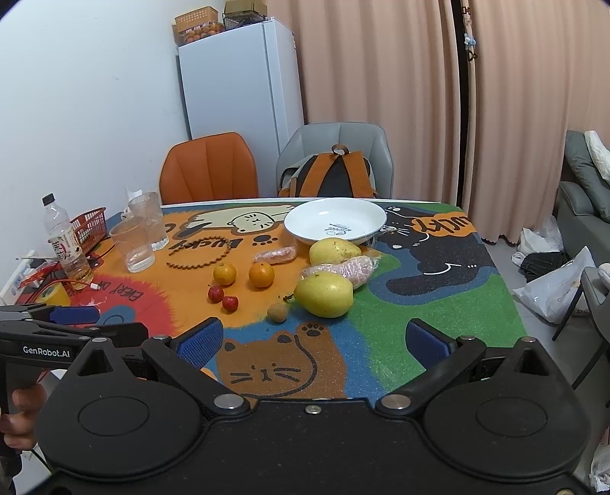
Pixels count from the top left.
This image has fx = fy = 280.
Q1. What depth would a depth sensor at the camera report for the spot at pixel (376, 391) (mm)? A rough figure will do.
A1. 278

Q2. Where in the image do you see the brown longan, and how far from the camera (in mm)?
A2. (278, 312), 376 millimeters

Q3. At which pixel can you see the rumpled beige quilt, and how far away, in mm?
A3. rumpled beige quilt not visible

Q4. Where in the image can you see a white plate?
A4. (336, 220)

